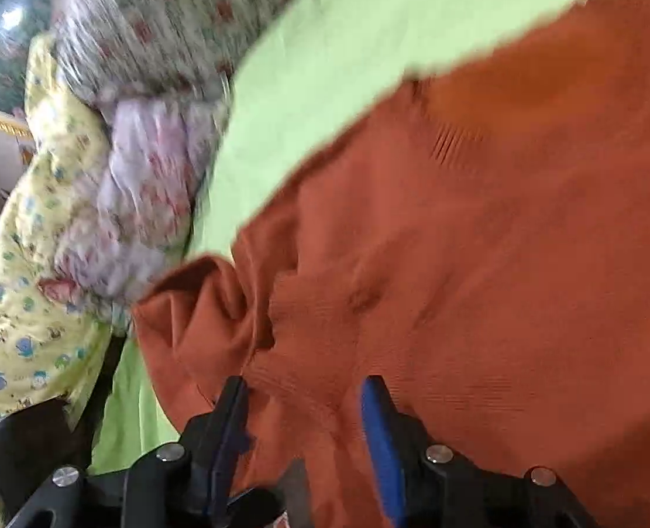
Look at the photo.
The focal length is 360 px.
<question>Is the spot at (272,397) more than 10 cm from where the picture was taken?</question>
<answer>Yep</answer>
<question>Give the 3D distance separating the spot at (223,75) and the spot at (278,71). Report lengths in centimetres.</question>
<answer>16.1 cm</answer>
<question>Could you estimate how far the spot at (223,75) is from the camera? Report lengths in centimetres.</question>
<answer>47.8 cm</answer>
<question>Camera distance of the spot at (278,71)? Report lengths in centimetres.</question>
<answer>36.8 cm</answer>
<question>What's the distance to the spot at (143,86) from the camera position? Report lengths in centimetres.</question>
<answer>50.7 cm</answer>
<question>Estimate the distance that separates the spot at (222,44) and the spot at (272,397). Report lengths in centimetres.</question>
<answer>46.0 cm</answer>
